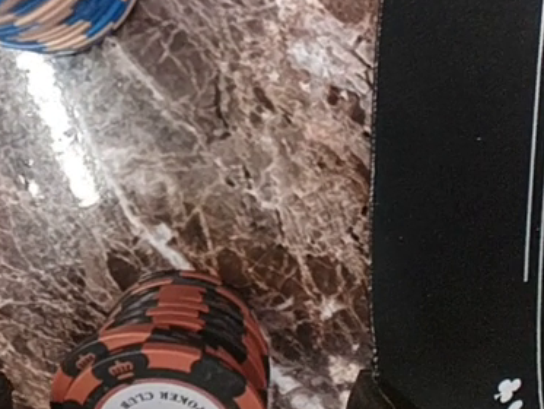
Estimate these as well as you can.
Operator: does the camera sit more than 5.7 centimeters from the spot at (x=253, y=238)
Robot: yes
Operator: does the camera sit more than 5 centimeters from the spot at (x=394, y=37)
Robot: yes
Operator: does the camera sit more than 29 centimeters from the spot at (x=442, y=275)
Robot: no
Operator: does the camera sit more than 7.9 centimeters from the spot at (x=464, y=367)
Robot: yes
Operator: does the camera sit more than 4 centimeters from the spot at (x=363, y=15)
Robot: yes
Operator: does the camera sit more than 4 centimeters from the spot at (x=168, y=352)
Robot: yes
